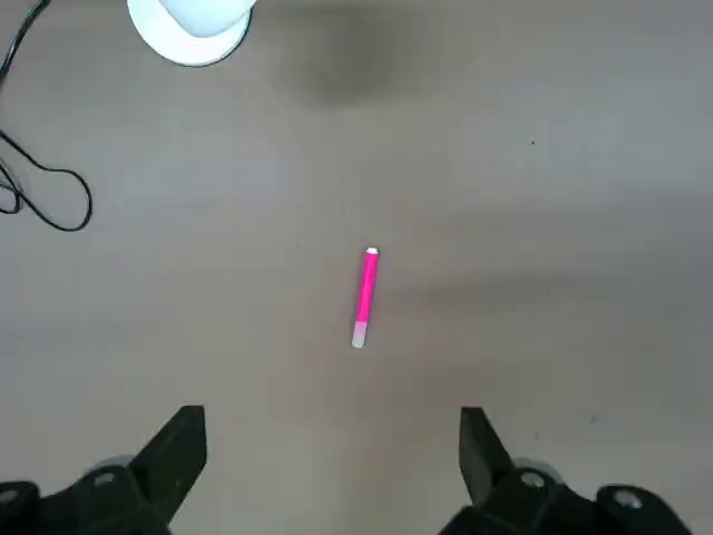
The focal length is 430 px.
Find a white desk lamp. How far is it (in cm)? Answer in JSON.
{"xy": [192, 32], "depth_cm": 28.1}
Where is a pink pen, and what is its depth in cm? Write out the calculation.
Location: (370, 272)
Opposite edges: (358, 348), (373, 248)
Size in the image = sqrt((373 - 358)^2 + (348 - 248)^2) = 101 px
Real size ≈ 13.5 cm
Depth = focal length * real size / size in the image = 430 * 13.5 / 101 = 57.5 cm
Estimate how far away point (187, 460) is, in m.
0.127
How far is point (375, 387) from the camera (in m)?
0.594
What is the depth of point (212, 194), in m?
0.544
